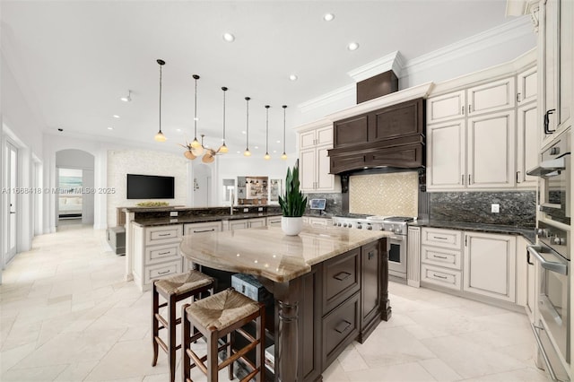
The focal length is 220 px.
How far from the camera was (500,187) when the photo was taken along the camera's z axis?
2582 millimetres

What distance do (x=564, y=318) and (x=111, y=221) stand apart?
10.2 m

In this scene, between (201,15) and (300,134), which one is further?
(300,134)

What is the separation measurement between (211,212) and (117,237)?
6.78 ft

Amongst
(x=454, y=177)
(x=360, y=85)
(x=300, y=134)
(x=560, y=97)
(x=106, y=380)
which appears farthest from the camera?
(x=300, y=134)

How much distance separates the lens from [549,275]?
1273mm

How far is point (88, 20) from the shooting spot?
2518mm

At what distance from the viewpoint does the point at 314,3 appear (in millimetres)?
2301

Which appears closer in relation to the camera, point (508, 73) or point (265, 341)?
point (265, 341)

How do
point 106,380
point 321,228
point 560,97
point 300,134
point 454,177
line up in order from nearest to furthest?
point 560,97
point 106,380
point 321,228
point 454,177
point 300,134

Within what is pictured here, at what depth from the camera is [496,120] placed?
2.62 m

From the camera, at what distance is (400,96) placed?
313 centimetres

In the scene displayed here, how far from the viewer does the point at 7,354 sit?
170cm

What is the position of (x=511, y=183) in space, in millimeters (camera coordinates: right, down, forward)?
(2547, -86, 2520)

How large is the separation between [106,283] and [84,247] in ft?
10.1

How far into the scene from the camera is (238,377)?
148 centimetres

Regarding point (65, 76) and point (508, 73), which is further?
point (65, 76)

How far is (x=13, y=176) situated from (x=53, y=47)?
2.97m

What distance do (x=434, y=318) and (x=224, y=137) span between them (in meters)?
7.33

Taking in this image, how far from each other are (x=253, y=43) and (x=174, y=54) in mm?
1177

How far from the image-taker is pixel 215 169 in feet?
33.8

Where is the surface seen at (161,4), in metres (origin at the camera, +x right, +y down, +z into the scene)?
(-1.30, -1.93, 2.31)

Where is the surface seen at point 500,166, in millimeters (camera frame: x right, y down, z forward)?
(2493, -287, 2590)
